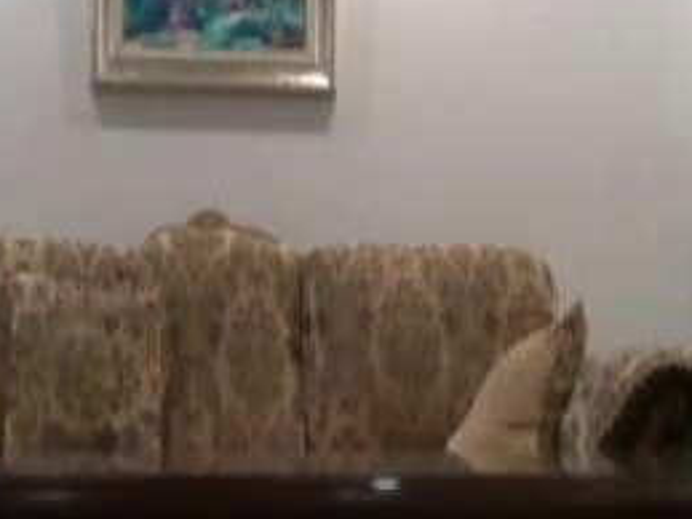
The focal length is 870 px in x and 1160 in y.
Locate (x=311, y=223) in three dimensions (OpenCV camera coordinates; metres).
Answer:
(-0.124, -0.084, 2.835)

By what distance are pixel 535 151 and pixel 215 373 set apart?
126.6 cm

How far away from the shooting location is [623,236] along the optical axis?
302.4 cm

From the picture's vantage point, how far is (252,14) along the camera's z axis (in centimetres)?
287.2

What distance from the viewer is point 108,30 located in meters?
2.775

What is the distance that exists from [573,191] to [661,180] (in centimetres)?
30.7

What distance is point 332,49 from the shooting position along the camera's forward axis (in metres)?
2.910

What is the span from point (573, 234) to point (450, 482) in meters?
2.376

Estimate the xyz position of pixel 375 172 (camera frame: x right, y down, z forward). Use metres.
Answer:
(0.083, -0.208, 2.895)

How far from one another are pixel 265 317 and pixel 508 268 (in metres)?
0.727

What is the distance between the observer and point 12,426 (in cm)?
212.2

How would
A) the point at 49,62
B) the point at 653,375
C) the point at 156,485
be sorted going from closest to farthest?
the point at 156,485 < the point at 653,375 < the point at 49,62

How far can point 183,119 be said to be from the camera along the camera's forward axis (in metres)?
2.795

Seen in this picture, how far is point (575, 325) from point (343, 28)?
3.861ft

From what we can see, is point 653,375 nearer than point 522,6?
Yes

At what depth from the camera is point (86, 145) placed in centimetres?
272.3

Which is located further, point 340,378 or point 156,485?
point 340,378

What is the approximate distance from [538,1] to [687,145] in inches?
24.60

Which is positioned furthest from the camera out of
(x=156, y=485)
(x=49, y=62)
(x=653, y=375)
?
(x=49, y=62)

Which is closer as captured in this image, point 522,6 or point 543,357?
point 543,357

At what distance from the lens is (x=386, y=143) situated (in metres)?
2.913

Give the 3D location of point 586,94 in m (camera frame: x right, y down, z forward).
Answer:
(0.787, -0.402, 3.058)

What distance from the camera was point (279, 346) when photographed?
2.461m
